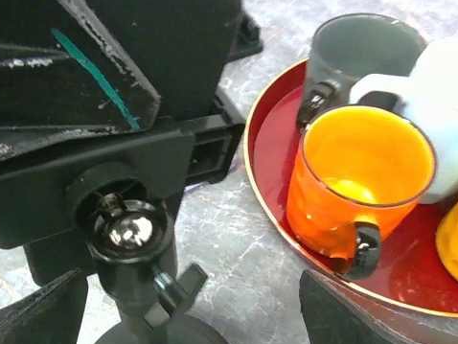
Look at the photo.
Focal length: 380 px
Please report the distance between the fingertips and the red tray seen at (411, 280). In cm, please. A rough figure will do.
22 centimeters
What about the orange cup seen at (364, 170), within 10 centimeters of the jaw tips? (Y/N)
N
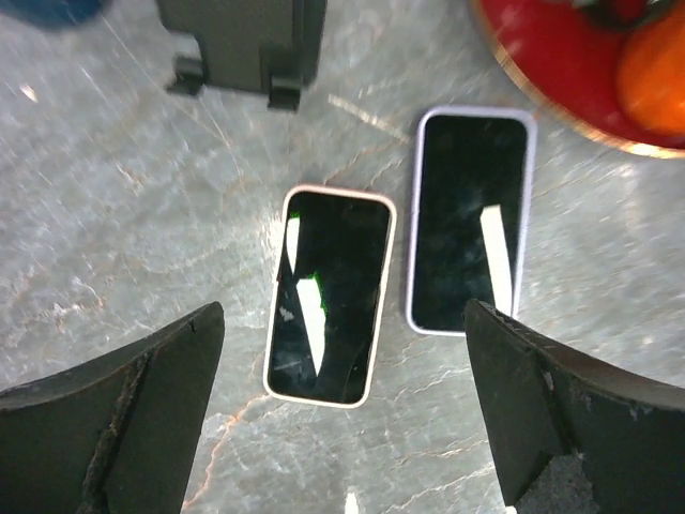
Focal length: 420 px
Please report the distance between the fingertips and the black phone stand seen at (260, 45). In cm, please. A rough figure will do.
14 centimeters
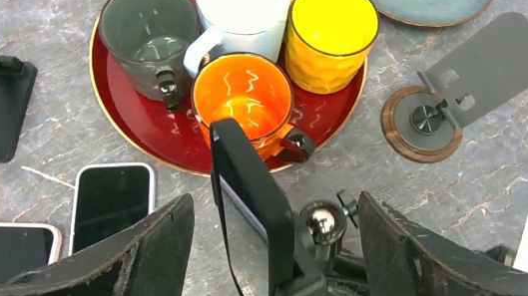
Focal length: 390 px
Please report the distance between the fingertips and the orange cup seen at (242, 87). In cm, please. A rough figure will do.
27 centimeters
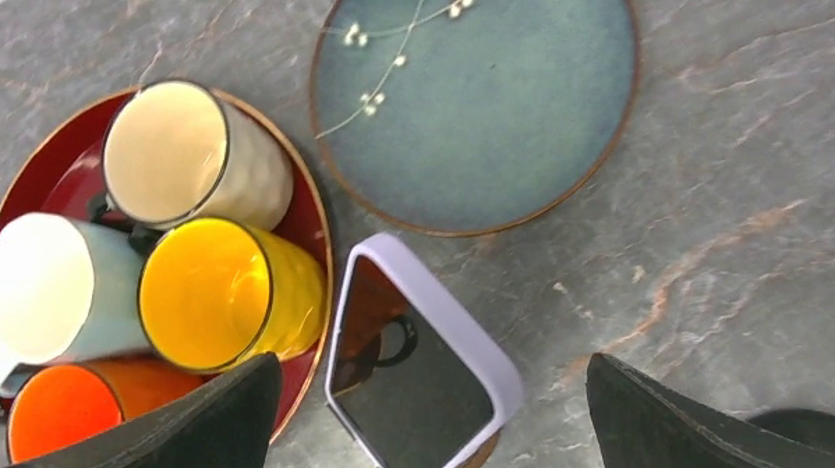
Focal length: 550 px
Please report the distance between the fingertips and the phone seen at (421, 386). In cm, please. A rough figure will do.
5 centimeters
